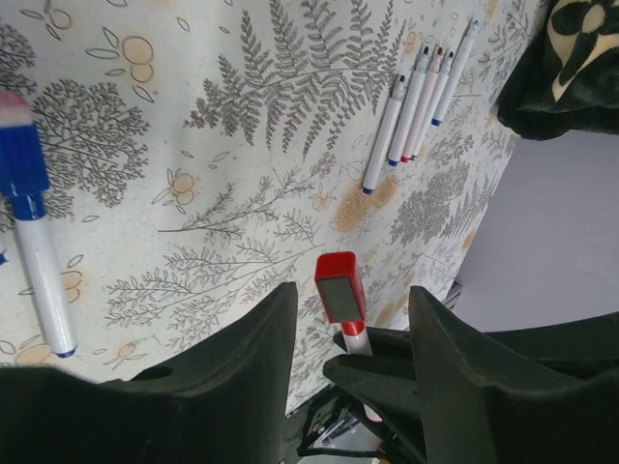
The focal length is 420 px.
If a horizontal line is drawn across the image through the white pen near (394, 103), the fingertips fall below it.
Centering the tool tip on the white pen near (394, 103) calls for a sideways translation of 2.5 cm to the right.
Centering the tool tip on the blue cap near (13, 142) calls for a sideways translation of 10.1 cm to the left.
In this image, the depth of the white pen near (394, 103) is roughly 28.6 cm.
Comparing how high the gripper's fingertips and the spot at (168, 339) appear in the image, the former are higher.
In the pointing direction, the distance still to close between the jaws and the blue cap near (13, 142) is 1.8 cm.
